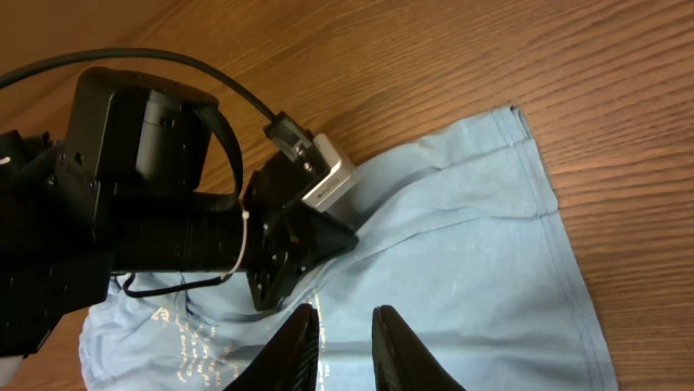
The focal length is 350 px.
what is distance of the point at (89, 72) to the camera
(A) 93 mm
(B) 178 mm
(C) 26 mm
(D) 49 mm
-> (B) 178 mm
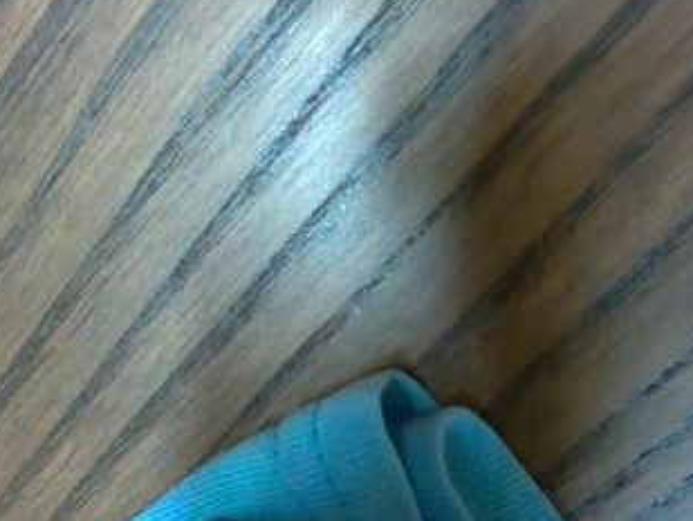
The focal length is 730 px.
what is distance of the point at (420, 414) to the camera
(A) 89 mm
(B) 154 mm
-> (A) 89 mm
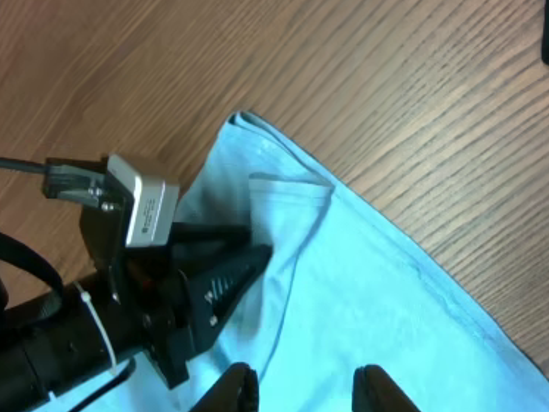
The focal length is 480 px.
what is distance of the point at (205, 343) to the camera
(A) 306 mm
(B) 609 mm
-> (A) 306 mm
